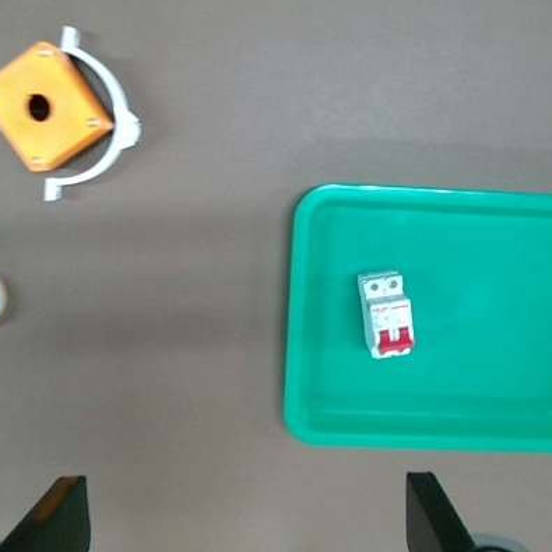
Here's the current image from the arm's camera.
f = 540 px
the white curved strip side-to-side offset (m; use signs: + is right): -0.126
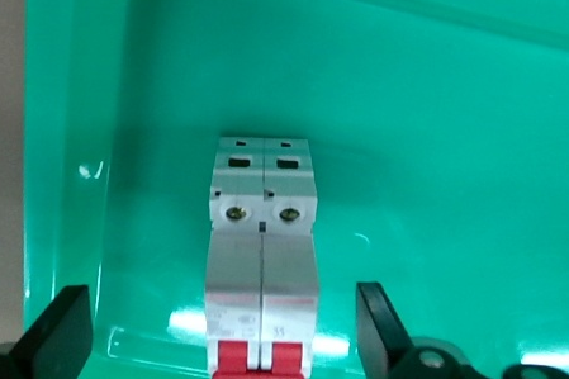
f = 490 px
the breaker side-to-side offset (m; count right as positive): 0.013
